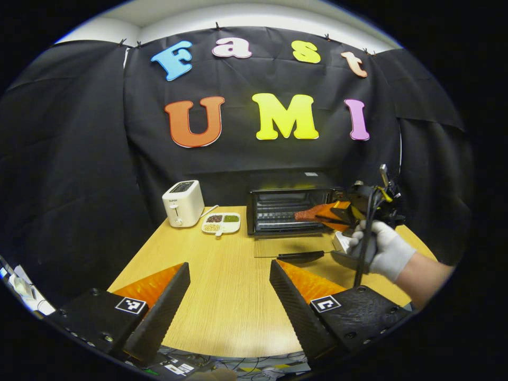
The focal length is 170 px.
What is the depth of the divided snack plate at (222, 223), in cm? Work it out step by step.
Physical size ≈ 15.3 cm
Edges: (202, 224), (239, 224)
Size in the image = 239 − 202 = 37 px
Depth = focal length × physical size / size in the image = 170 × 15.3 / 37 = 70.3 cm
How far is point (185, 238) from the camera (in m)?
0.617
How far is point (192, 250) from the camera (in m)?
0.550
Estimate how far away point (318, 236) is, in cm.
54.2
